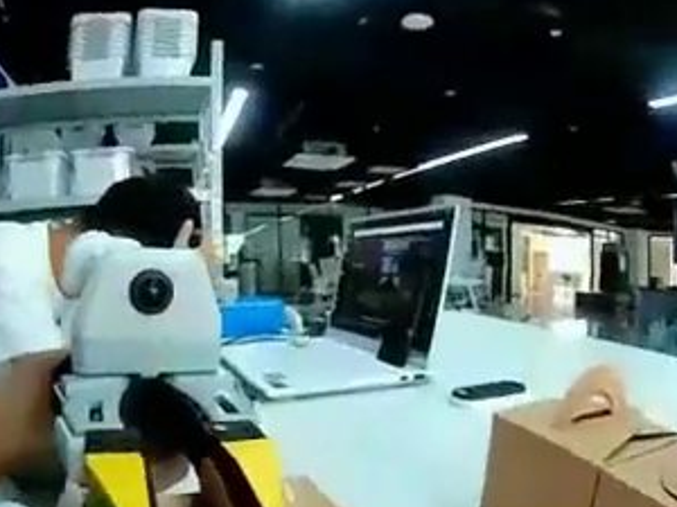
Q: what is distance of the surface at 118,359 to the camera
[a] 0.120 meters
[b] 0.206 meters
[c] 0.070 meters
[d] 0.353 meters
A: [b]
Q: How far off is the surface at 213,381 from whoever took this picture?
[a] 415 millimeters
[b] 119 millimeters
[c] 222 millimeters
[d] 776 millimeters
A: [c]
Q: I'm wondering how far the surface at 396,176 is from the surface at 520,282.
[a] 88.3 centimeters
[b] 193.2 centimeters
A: [b]
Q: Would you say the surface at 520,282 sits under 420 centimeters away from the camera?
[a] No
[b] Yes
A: [a]
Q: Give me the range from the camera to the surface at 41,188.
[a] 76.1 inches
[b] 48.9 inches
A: [a]
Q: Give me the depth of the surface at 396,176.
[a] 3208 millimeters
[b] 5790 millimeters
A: [b]
